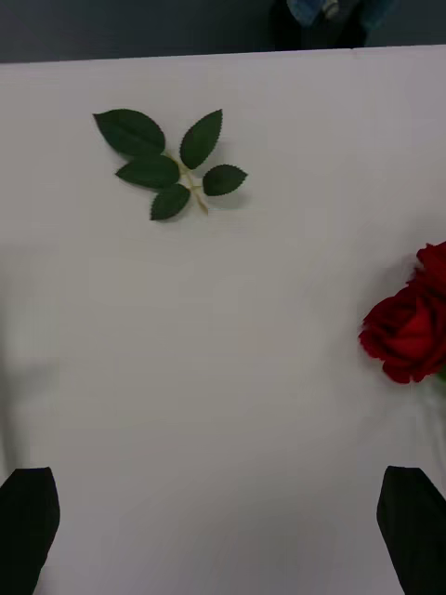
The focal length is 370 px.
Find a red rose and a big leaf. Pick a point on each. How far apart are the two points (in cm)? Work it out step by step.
Red rose: at (411, 333), depth ~ 31.4 cm
Big leaf: at (202, 139), depth ~ 34.2 cm
Difference across the image ~ 25.6 cm
Depth difference = 34.2 - 31.4 = 2.8 cm
Total distance = sqrt(difference across the image**2 + depth difference**2) = sqrt(25.6**2 + 2.8**2) = 25.8 cm
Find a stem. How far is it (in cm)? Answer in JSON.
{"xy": [183, 170], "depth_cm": 35.9}
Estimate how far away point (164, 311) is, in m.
0.337
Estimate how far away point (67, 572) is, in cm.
28.7
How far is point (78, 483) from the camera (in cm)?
29.8
